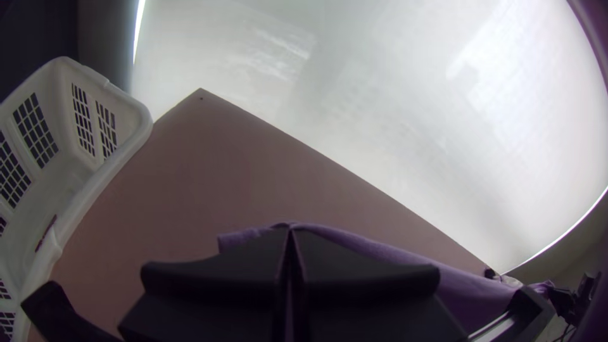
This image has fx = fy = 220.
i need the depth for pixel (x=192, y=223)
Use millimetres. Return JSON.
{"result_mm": 223}
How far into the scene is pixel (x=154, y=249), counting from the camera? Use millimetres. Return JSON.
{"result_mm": 187}
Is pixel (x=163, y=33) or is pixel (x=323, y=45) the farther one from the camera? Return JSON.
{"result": "pixel (x=163, y=33)"}
